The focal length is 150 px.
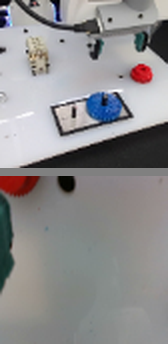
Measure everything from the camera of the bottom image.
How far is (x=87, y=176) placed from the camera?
22.8 centimetres
